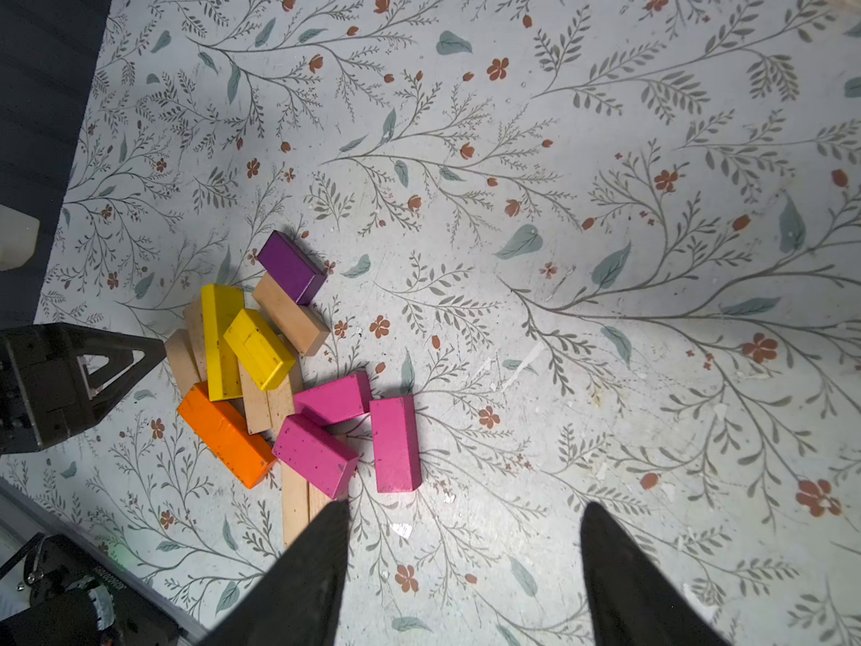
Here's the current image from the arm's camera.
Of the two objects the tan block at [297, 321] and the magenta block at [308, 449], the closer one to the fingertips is the magenta block.
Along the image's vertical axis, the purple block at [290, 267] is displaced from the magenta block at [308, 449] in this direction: up.
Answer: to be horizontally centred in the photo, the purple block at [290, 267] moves right.
